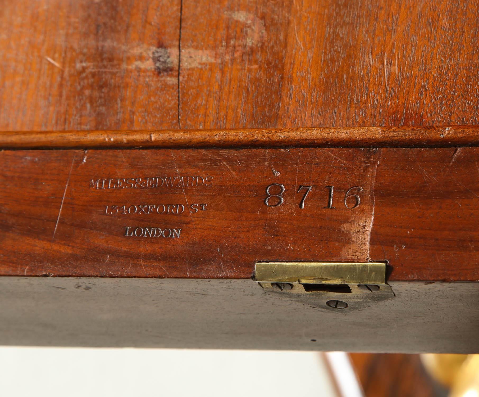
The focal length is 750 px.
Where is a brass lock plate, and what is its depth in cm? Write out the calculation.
Position in the image: (327, 284)
Edges: (254, 279), (392, 289)
Apparent size = sqrt((392 - 254)^2 + (289 - 279)^2) = 138 px
True size: about 3.8 cm
Depth = focal length * true size / apparent size = 750 * 3.8 / 138 = 20.7 cm
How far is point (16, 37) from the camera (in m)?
0.245
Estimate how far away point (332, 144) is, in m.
0.209
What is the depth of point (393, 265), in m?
0.201
